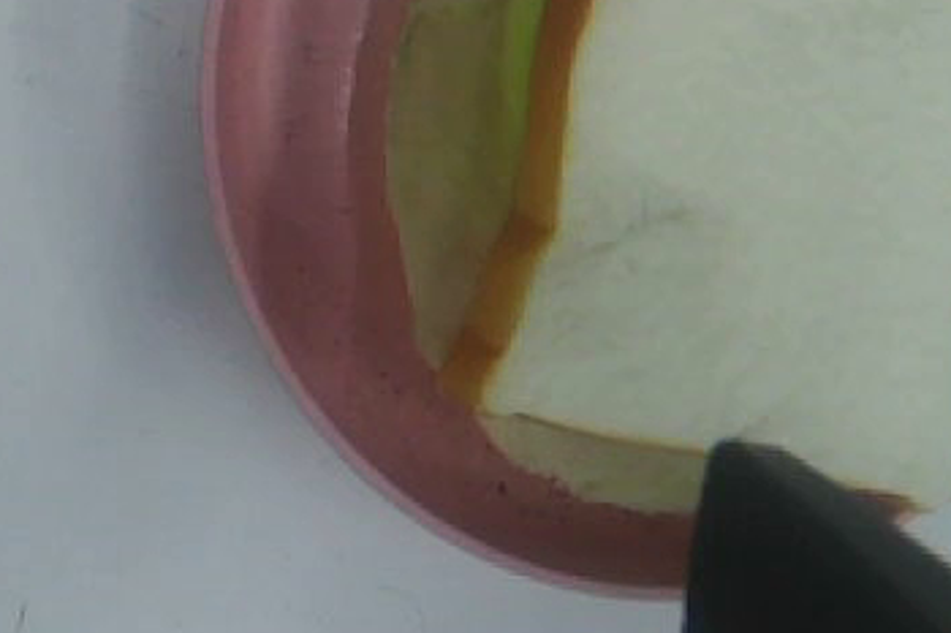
Query: Sideways move to line up with the pink plate at pixel (319, 52), please.
Result: 1.0 cm to the right
Query: Sideways move to line up with the sandwich at pixel (770, 164), please.
Result: 9.8 cm to the right
Query: Measured only along the gripper's pointing direction, how far away from the fingertips is the pink plate at pixel (319, 52)?
Result: around 18.3 cm
Query: From the tips of the fingers, how far forward along the approach axis is the sandwich at pixel (770, 164)?
Result: around 15.1 cm
